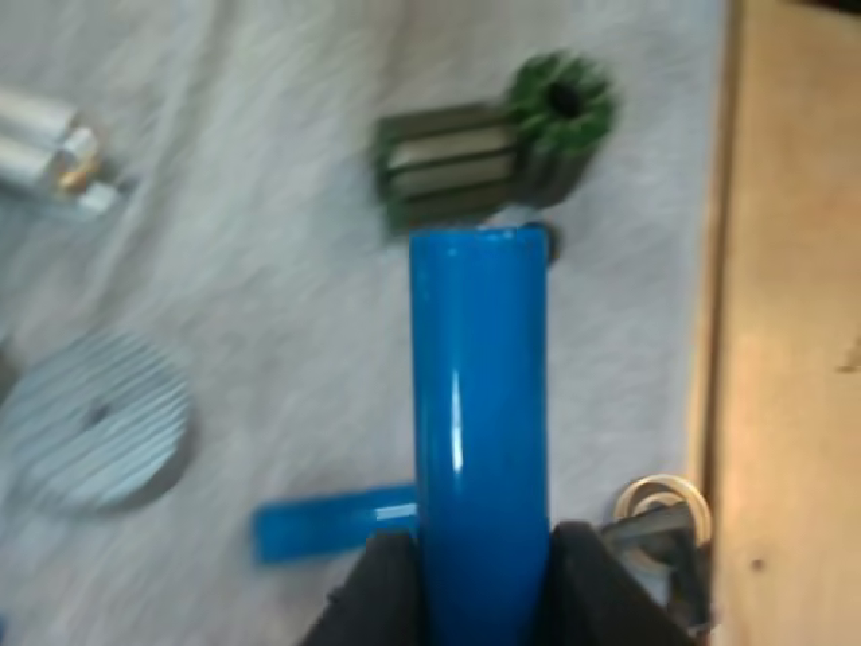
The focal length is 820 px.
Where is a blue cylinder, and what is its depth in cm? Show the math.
Pixel: (476, 281)
Opposite edges: (415, 437), (544, 436)
Size in pixels = sqrt((544 - 415)^2 + (437 - 436)^2) = 129 px
Actual size ≈ 1.4 cm
Depth = focal length * actual size / size in pixels = 820 * 1.4 / 129 = 8.9 cm
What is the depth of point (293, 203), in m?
0.299
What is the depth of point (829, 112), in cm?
35.3
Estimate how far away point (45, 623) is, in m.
0.242
